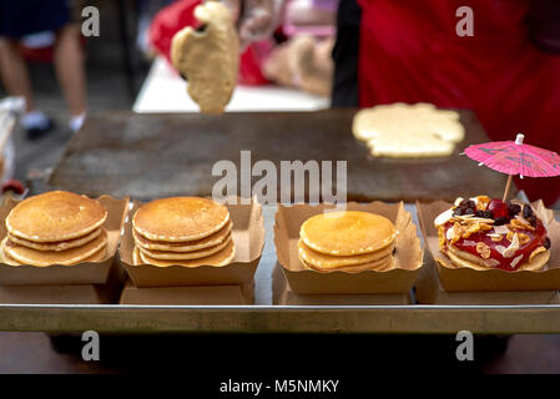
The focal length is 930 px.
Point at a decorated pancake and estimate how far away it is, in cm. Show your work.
Location: (493, 235)
Opposite edges: (434, 225), (549, 243)
Size in the image = √((549 - 434)² + (243 - 225)²) = 116 px
Actual size ≈ 10.4 cm
Depth = focal length · actual size / size in the image = 930 · 10.4 / 116 = 83.4 cm
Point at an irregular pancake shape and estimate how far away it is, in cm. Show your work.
Location: (408, 130)
Opposite edges: (352, 127), (464, 134)
Size in the image = √((464 - 352)² + (134 - 127)²) = 112 px
Actual size ≈ 15.1 cm
Depth = focal length · actual size / size in the image = 930 · 15.1 / 112 = 125.4 cm
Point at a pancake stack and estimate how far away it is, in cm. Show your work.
Location: (182, 233)
Opposite edges: (132, 232), (231, 233)
Size in the image = √((231 - 132)² + (233 - 232)²) = 99 px
Actual size ≈ 8.8 cm
Depth = focal length · actual size / size in the image = 930 · 8.8 / 99 = 82.7 cm
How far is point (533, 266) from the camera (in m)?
0.823
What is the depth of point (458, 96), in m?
1.354
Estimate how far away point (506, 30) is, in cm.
126.6
